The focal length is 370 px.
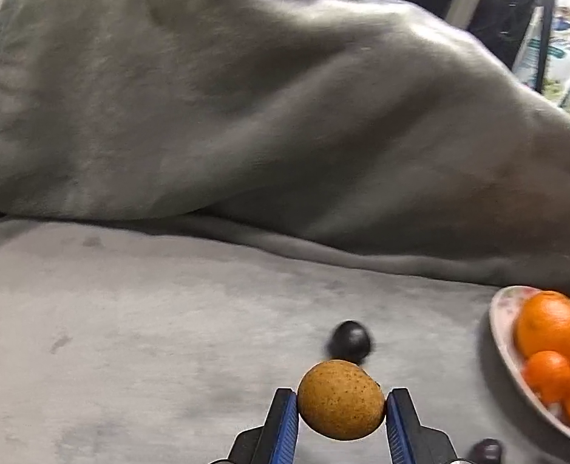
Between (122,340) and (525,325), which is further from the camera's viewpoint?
(525,325)

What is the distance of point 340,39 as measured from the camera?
21.9 centimetres

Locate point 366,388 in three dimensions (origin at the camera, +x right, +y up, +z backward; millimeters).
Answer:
(25, -49, -108)

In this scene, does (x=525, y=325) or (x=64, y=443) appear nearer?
(x=64, y=443)

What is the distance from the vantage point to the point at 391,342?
0.794ft

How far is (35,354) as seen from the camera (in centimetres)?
17.0

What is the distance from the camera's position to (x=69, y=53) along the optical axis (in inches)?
8.37

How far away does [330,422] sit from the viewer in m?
0.103

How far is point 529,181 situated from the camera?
0.277 meters

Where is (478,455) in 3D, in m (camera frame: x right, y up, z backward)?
(0.108, -0.124, -0.162)

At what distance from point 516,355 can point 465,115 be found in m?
0.197

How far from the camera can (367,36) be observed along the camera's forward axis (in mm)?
223

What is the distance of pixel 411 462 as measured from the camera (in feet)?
0.237

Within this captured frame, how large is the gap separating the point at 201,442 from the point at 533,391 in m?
0.227

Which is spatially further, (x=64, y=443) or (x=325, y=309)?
(x=325, y=309)

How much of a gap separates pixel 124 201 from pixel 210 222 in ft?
0.233

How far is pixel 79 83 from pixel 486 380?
367 mm
